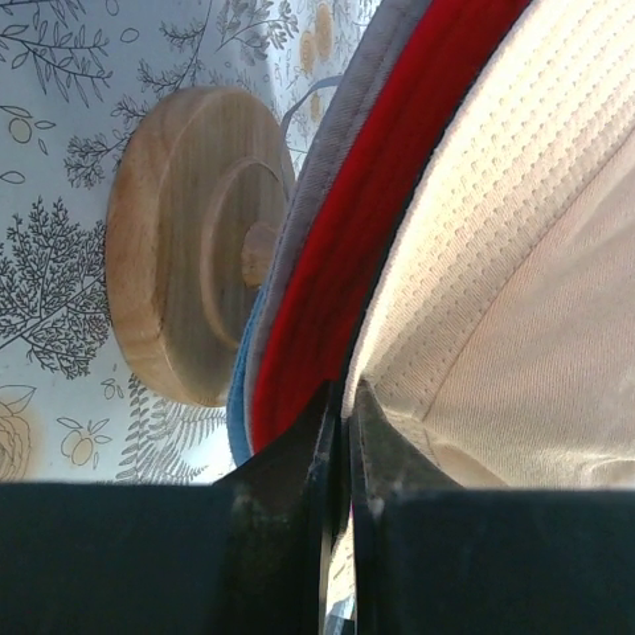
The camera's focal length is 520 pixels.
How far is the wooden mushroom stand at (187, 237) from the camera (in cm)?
22.2
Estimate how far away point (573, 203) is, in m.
0.178
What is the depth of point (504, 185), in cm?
15.5
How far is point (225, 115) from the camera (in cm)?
21.7
